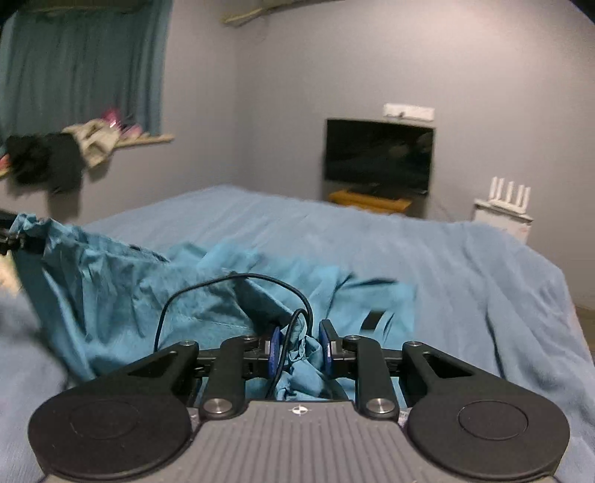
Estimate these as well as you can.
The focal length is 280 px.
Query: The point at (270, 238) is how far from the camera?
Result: 0.8m.
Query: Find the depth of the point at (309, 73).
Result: 2.0m.
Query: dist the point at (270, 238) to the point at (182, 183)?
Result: 1.8m.
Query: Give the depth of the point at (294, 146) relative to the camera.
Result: 2.3m.
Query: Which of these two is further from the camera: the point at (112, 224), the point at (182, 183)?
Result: The point at (182, 183).
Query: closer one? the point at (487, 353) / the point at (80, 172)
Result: The point at (487, 353).
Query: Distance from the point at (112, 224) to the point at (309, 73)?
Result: 2.0m.
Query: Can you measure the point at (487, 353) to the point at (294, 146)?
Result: 2.3m.
